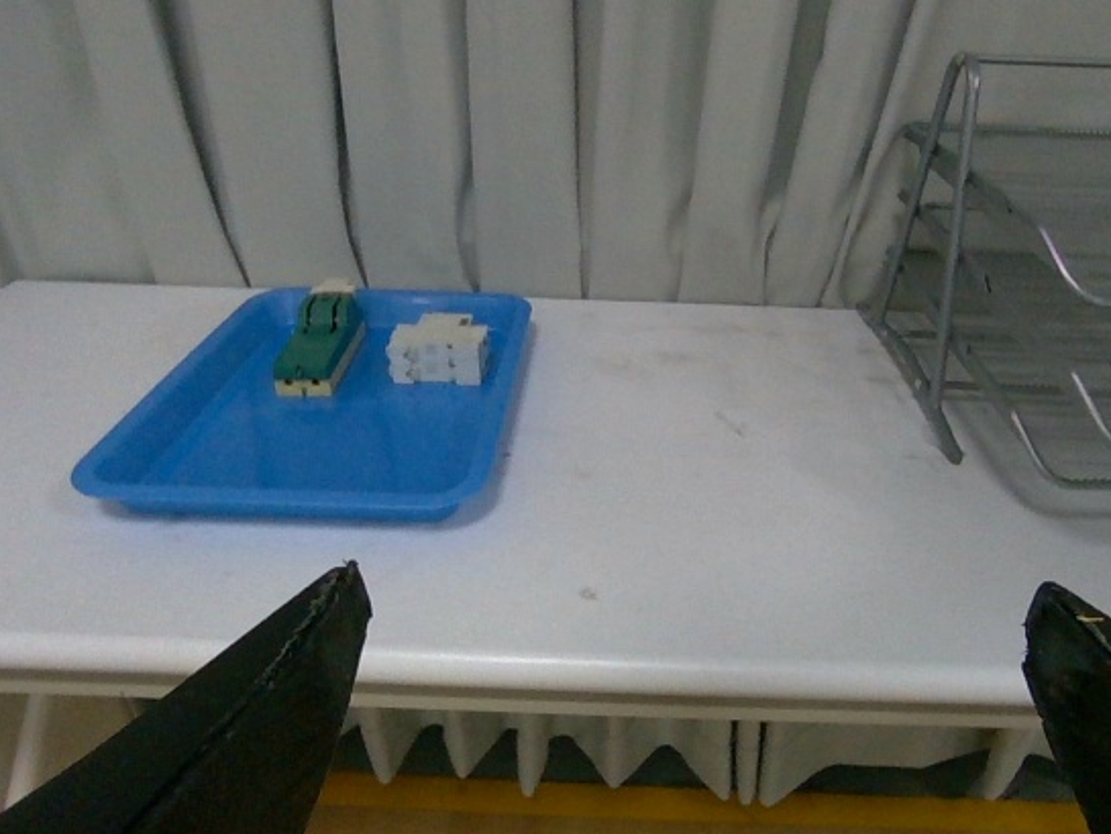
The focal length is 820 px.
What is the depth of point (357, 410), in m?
0.64
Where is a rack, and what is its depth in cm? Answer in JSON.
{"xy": [1026, 237], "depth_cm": 50.4}
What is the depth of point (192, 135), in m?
0.74
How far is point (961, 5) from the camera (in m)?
0.65
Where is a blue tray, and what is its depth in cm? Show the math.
Position in the image: (210, 443)
Edges: (146, 398), (508, 409)
Span in the image = √((508 - 146)² + (409 - 398)²) = 362 px
True span ≈ 26.3 cm
Distance from the camera = focal length · true span / span in the image = 820 · 26.3 / 362 = 59.6 cm
